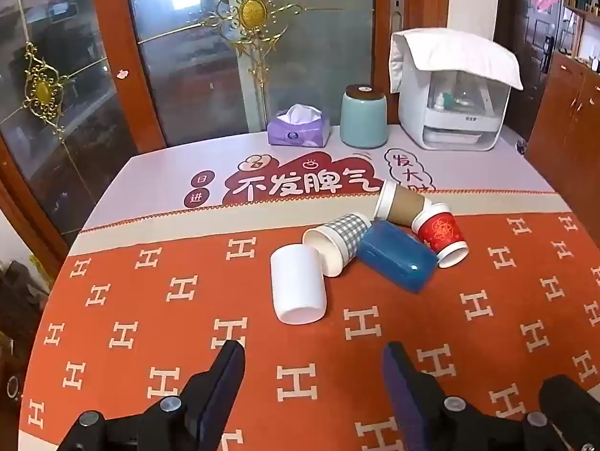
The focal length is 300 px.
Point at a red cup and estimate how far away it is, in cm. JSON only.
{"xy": [436, 227], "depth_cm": 40.8}
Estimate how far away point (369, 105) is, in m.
0.570
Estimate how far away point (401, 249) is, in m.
0.385
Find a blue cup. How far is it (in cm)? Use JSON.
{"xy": [390, 251], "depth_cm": 38.7}
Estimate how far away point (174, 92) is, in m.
0.636
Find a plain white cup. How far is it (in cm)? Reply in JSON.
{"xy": [299, 296], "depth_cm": 35.1}
